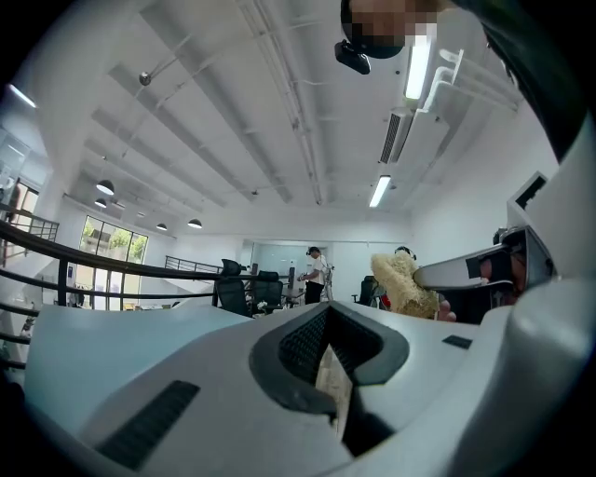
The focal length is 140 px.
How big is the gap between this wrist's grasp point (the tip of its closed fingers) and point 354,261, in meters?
4.182

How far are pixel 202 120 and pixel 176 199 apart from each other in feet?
11.948

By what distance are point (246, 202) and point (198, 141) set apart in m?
2.849

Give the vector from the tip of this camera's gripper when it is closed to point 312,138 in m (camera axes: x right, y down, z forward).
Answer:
(0.295, -1.720, 2.087)

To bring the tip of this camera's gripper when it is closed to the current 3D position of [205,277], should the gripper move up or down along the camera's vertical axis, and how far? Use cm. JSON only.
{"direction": "down", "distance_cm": 40.7}

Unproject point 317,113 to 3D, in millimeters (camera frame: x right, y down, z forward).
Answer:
(356, -1948, 1863)

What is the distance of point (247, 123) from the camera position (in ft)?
7.282

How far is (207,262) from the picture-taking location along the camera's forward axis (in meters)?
5.038

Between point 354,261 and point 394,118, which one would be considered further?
point 354,261

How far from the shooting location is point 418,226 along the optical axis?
3373 millimetres

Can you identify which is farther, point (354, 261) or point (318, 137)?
point (354, 261)

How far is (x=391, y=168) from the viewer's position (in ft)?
8.768

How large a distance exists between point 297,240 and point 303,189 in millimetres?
1639

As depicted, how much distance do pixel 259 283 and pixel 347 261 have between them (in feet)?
9.034

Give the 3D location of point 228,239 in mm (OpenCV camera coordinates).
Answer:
(-2579, 292, 5111)

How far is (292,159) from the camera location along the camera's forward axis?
3.131 metres

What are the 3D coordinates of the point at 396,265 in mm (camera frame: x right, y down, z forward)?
(131, 44, 156)

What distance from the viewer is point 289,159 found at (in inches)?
123.81

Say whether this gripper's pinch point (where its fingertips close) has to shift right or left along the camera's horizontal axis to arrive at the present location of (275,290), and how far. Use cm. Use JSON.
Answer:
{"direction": "left", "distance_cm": 33.4}

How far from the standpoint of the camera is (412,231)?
3644 millimetres

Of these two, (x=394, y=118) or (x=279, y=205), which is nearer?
(x=394, y=118)

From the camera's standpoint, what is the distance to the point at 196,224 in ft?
13.706

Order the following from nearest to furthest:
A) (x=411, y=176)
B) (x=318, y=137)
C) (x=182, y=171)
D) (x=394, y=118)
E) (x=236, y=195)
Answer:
(x=394, y=118)
(x=318, y=137)
(x=411, y=176)
(x=182, y=171)
(x=236, y=195)

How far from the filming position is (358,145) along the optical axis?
2361 millimetres

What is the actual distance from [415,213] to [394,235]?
999 millimetres

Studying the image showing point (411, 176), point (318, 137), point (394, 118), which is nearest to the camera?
point (394, 118)

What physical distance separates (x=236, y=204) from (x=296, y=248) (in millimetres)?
3064
